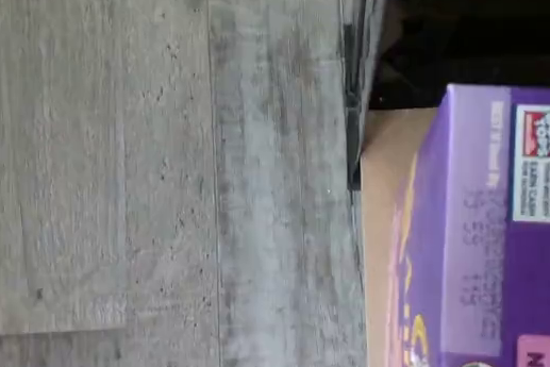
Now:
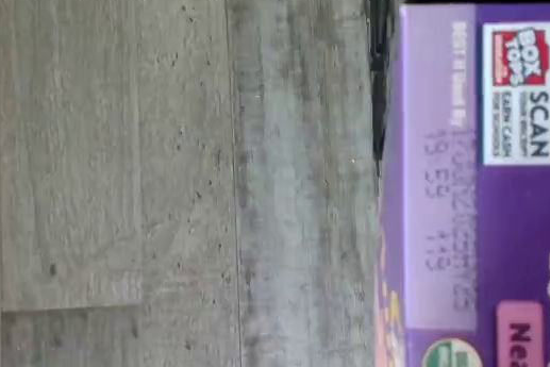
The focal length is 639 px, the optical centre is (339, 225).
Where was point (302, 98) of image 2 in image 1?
[281, 131]
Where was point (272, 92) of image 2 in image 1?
[253, 125]
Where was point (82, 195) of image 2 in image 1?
[68, 222]
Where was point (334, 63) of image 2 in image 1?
[311, 99]
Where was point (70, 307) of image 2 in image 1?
[56, 331]
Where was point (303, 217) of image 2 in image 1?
[281, 244]
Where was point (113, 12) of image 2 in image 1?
[101, 48]
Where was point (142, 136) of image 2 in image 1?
[127, 166]
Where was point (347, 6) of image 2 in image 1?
[323, 47]
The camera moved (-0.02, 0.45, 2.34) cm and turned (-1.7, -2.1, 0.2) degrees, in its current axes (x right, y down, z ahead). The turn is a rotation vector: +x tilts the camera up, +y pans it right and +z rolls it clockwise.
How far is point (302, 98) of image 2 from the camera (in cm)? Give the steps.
Match in image 1: (281, 131)
Lens distortion: small
Without the rotation = (281, 131) rotated by (1.7, 2.1, -0.2) degrees = (304, 112)
Parallax in y = 112 - 98 = 14 px
Pixels from centre = 112 - 225 = -113 px
Depth = (focal length · move down - pixels from centre · move ahead) / parallax = (639 · 0.45 - (-113) · 2.34) / 14 = (287.55 - (-264.42)) / 14 = 551.97 / 14 = 39.4 cm
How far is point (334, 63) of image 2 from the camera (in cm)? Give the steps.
Match in image 1: (311, 99)
Lens distortion: small
Without the rotation = (311, 99) rotated by (1.7, 2.1, -0.2) degrees = (334, 79)
Parallax in y = 79 - 63 = 16 px
Pixels from centre = 79 - 225 = -146 px
Depth = (focal length · move down - pixels from centre · move ahead) / parallax = (639 · 0.45 - (-146) · 2.34) / 16 = (287.55 - (-341.64)) / 16 = 629.19 / 16 = 39.3 cm
